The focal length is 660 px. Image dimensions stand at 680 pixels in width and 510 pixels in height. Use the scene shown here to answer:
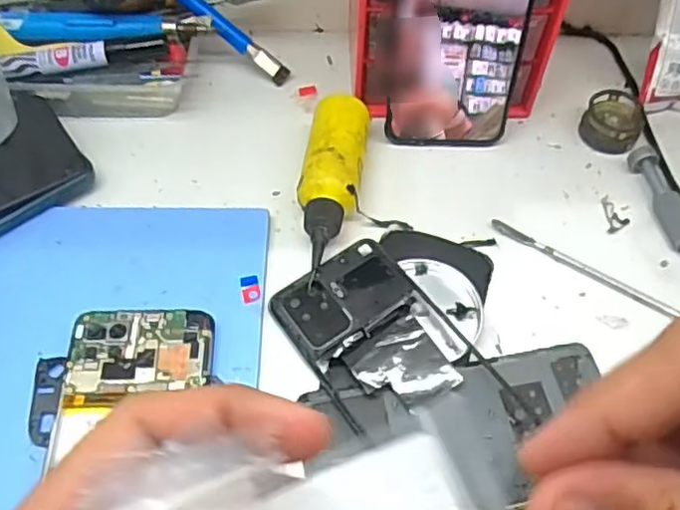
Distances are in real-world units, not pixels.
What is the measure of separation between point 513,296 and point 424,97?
5.46 inches

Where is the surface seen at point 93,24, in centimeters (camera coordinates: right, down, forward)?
(-16.3, -15.2, 43.5)

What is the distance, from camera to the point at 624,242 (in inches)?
15.71

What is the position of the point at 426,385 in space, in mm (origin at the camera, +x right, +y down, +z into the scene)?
(44, 66, 332)

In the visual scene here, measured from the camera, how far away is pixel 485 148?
0.445 metres

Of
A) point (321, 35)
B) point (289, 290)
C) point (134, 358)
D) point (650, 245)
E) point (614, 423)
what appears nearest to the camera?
point (614, 423)

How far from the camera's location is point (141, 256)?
380 mm

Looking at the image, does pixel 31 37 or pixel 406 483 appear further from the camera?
pixel 31 37

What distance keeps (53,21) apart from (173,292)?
211mm

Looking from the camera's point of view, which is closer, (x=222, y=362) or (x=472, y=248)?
(x=222, y=362)

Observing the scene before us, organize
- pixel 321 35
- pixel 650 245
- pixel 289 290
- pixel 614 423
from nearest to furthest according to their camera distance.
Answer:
pixel 614 423 < pixel 289 290 < pixel 650 245 < pixel 321 35

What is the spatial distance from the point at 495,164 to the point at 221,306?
0.205 metres

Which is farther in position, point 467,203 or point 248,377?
point 467,203

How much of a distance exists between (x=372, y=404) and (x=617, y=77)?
0.326 metres

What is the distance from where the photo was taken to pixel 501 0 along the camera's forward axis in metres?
0.373

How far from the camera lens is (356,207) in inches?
15.44

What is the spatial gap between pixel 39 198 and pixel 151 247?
0.078 m

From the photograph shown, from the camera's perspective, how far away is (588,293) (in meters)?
0.377

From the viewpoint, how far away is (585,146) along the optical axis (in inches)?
17.63

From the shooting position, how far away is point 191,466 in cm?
15.3

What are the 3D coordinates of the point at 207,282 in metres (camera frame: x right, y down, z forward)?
(-0.074, 0.015, 0.370)

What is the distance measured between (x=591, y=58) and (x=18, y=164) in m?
0.423

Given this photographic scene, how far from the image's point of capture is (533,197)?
420 mm
